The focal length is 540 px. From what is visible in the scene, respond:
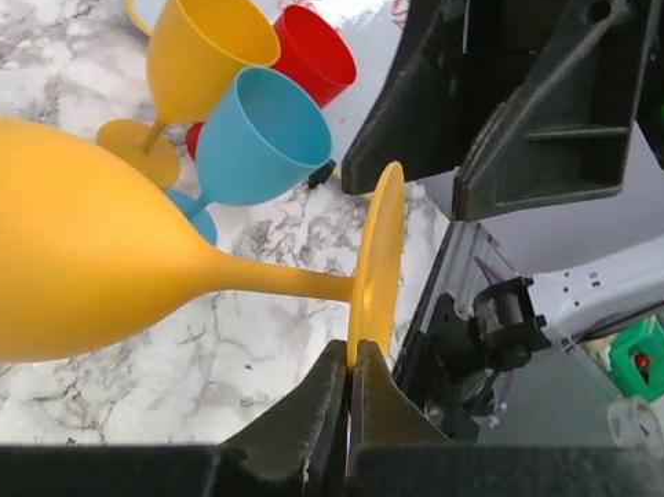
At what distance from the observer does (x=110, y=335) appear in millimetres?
161

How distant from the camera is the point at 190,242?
16.6 centimetres

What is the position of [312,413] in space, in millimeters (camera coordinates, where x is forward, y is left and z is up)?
(91, 3, -28)

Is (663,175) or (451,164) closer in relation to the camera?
(451,164)

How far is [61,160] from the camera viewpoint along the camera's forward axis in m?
0.16

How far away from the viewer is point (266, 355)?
1.612ft

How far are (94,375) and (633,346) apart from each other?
96.3 centimetres

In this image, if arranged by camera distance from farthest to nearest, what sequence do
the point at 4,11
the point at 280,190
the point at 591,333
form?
the point at 591,333 > the point at 4,11 > the point at 280,190

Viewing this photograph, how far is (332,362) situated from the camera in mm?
122

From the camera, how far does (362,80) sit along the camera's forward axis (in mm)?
636

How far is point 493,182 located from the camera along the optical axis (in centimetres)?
16.8

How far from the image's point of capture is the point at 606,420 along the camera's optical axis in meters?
0.88

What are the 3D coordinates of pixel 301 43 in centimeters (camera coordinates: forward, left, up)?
(51.1, 2.7, 18.8)

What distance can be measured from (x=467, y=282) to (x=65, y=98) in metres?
0.55

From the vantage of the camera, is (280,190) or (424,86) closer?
(424,86)

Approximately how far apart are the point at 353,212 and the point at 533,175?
1.654 feet

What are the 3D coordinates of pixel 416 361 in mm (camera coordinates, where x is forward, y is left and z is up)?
(616, -99, -131)

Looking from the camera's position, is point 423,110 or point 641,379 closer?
point 423,110

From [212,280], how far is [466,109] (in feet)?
0.46

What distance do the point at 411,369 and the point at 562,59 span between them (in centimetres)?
47.5

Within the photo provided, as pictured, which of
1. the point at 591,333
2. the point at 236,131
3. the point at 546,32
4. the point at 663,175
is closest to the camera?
the point at 546,32

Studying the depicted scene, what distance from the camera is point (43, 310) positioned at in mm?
147
